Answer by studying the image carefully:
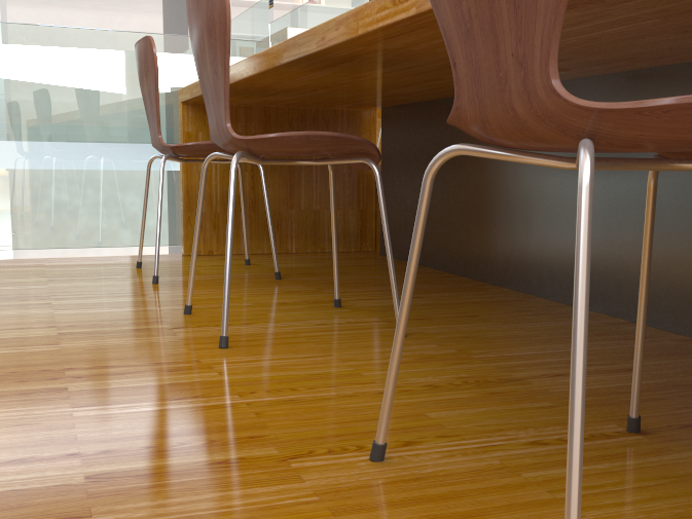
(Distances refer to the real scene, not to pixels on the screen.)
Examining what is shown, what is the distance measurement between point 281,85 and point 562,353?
1.26 metres

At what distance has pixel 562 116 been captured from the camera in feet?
2.48

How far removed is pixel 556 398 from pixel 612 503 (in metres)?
0.43

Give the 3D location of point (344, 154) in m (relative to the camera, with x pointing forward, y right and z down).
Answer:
(1.89, 0.00, -0.21)

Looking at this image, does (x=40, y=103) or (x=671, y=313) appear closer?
(x=671, y=313)

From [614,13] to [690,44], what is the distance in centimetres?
37

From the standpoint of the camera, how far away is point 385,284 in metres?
2.65

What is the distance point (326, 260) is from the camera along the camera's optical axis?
3298 millimetres

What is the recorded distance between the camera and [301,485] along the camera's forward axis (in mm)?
974

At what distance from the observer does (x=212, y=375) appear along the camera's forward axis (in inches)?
58.6

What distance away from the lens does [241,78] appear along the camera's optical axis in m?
2.42

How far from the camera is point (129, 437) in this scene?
3.77ft

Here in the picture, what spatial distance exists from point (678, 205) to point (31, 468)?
54.5 inches

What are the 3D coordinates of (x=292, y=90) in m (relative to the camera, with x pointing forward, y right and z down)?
(2.75, -0.16, -0.50)

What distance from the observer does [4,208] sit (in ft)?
10.5

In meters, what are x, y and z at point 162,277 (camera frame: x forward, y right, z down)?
(2.76, -0.55, 0.06)

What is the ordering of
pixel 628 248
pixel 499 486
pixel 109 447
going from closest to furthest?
1. pixel 499 486
2. pixel 109 447
3. pixel 628 248

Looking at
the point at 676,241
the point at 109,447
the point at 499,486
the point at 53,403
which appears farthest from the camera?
the point at 676,241

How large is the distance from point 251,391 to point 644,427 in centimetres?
58

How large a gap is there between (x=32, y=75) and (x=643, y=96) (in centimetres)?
213

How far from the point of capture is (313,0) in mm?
4382

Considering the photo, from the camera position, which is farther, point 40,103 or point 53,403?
point 40,103

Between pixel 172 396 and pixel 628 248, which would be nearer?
pixel 172 396
